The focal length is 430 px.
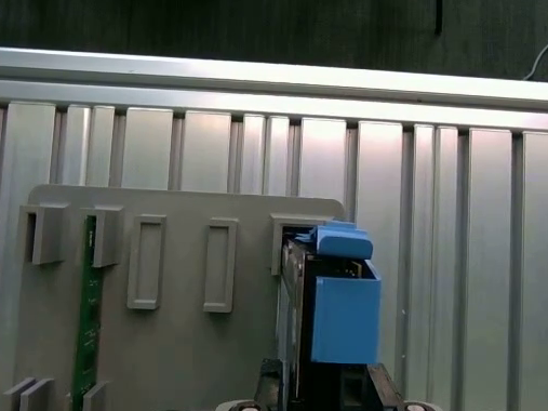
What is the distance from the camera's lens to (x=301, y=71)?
0.955 ft

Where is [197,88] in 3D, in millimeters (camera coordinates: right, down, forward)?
(-52, -81, 295)

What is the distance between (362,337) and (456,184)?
0.666 feet

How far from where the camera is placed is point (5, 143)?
28.9 centimetres

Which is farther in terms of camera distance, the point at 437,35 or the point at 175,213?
the point at 437,35

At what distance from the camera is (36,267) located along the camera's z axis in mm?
277

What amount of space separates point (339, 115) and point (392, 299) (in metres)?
0.13

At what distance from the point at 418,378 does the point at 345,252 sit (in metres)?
0.20

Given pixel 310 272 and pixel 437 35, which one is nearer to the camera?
pixel 310 272

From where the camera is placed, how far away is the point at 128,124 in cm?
29.0

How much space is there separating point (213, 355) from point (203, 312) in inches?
1.11

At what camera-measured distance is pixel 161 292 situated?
0.904 feet

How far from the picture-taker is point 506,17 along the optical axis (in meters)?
1.13

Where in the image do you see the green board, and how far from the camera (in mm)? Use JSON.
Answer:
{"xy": [87, 321], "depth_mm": 258}

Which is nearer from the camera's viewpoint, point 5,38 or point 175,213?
point 175,213

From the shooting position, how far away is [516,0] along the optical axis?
44.49 inches

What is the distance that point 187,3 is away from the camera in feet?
3.72

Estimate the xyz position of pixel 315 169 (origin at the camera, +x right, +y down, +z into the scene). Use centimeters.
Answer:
(2.8, -2.5, 29.1)
